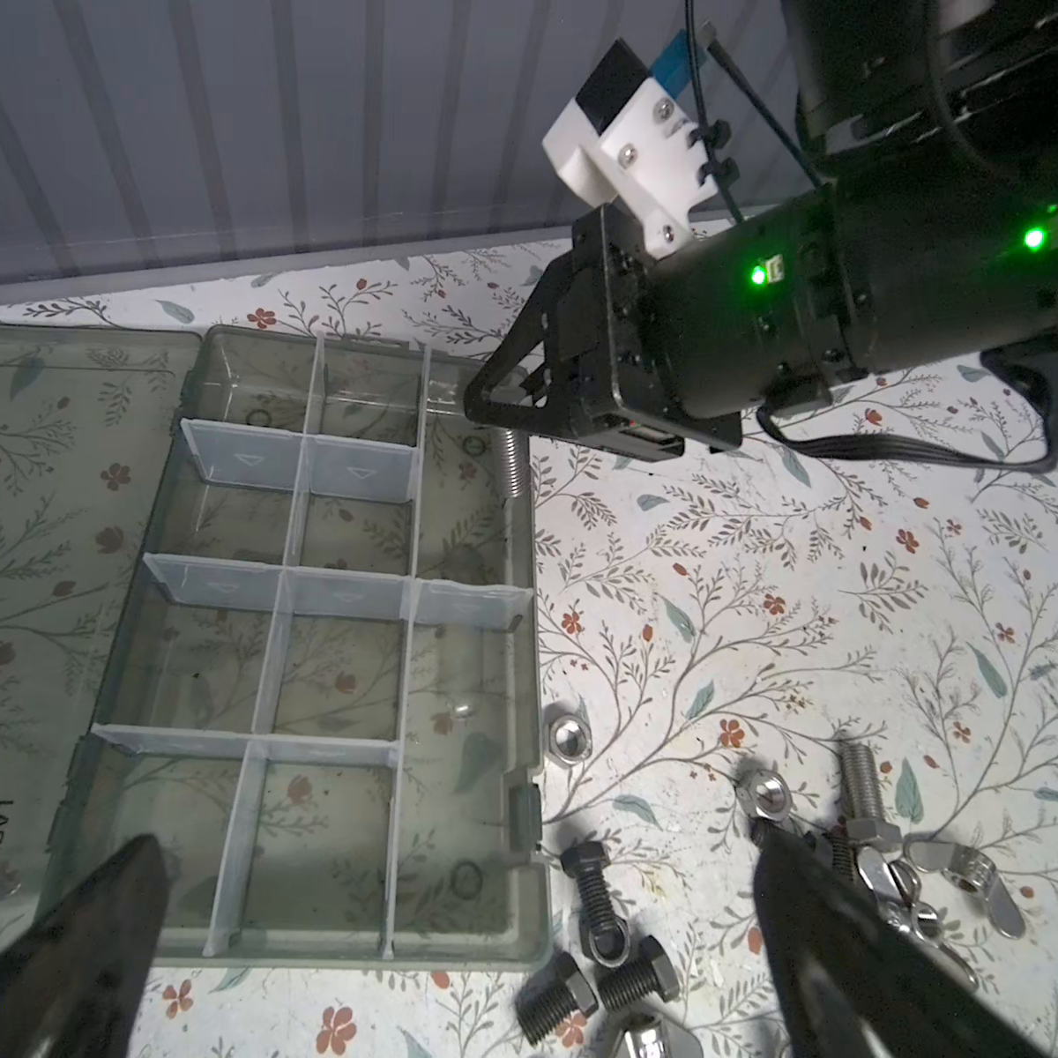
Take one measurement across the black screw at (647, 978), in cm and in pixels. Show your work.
Actual span ≈ 3.2 cm
Edges: (614, 1010), (669, 959)
Apparent span = √((669 − 614)² + (1010 − 959)²) = 75 px
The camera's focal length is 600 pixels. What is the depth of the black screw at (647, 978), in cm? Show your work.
Depth = focal length × actual span ÷ apparent span = 600 × 3.2 ÷ 75 = 25.6 cm
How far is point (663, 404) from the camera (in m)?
0.207
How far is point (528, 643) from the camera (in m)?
0.307
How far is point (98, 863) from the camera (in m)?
0.265
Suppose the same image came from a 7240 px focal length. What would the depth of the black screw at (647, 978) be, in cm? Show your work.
Depth = focal length × actual span ÷ apparent span = 7240 × 3.2 ÷ 75 = 308.9 cm
